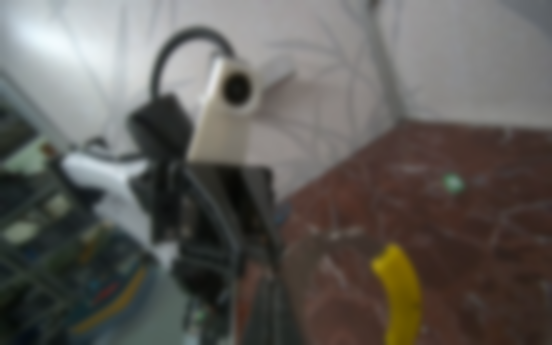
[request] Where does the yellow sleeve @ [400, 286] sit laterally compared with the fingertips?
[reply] Right: 70 mm
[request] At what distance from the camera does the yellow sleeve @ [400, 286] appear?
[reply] 102 mm
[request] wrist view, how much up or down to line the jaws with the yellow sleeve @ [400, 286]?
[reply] Down: 8 mm
